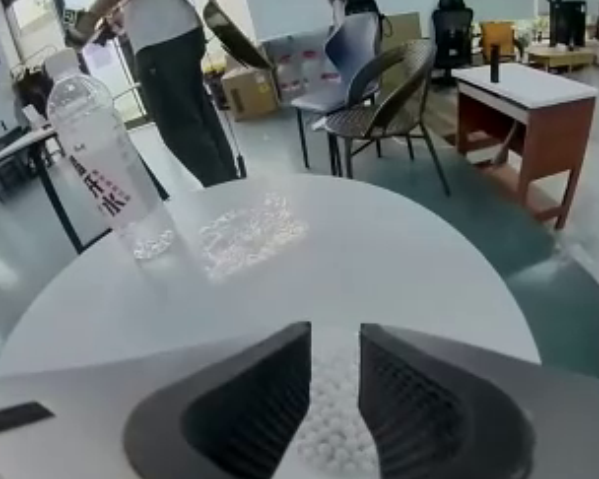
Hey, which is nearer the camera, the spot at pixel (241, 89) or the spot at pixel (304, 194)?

spot at pixel (304, 194)

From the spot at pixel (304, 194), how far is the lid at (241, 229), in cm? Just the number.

8.7

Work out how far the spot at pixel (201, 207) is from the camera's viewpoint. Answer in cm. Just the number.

38.9

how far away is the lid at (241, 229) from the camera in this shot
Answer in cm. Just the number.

33.5

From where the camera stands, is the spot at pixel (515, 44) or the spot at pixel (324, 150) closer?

spot at pixel (324, 150)

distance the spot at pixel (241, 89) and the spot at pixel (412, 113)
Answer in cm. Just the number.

231.0

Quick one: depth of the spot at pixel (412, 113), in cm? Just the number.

108.2

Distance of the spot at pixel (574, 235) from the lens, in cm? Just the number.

119.2

